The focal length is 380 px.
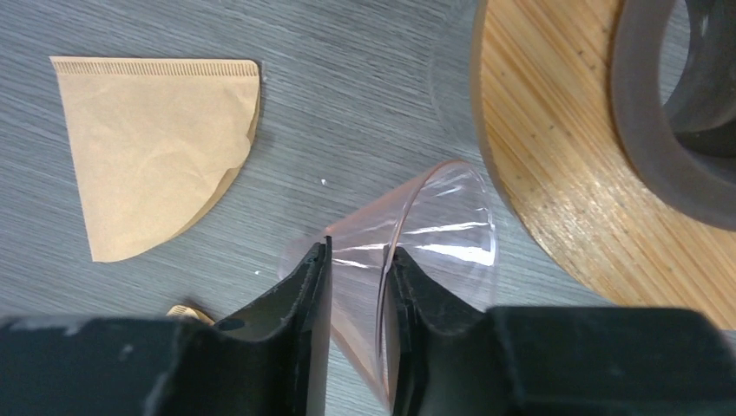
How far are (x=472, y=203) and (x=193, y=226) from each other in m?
0.166

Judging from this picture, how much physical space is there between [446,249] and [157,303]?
0.190 meters

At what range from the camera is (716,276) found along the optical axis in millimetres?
66

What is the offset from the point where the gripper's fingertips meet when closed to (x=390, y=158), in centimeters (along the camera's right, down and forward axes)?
(1.6, -4.6, 5.9)

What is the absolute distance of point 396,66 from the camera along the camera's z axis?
0.641 feet

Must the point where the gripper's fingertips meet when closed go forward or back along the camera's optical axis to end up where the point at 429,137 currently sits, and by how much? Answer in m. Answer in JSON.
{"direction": "forward", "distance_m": 0.055}

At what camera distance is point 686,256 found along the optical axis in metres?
0.065

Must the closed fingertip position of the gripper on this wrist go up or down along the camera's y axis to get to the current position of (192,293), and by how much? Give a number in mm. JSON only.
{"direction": "down", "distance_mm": 36}

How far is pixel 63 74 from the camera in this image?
20.4cm

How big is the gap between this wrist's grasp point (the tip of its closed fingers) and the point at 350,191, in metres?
0.072

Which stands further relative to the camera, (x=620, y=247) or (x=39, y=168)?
(x=39, y=168)

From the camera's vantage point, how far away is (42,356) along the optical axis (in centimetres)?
3.1

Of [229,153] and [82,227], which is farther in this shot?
[82,227]

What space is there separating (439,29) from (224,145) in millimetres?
127

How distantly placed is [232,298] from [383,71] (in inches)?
6.56

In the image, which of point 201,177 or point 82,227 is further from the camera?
point 82,227

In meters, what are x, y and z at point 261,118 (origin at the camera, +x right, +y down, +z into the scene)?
(-0.059, -0.050, 0.207)

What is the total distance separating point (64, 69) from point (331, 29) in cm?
14.9

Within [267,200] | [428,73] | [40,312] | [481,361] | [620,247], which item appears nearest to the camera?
[481,361]

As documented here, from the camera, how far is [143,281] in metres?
0.241

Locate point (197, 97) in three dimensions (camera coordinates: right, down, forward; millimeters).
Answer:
(-92, -60, 200)

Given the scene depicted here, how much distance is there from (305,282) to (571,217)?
0.067 metres

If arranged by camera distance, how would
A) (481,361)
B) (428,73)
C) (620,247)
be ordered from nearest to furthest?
(481,361)
(620,247)
(428,73)

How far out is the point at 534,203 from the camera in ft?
0.213

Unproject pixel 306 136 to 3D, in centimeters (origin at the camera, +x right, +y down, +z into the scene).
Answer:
(-3.4, -4.0, 20.8)

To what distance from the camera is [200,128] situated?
0.202 metres

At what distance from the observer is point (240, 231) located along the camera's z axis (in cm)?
22.7
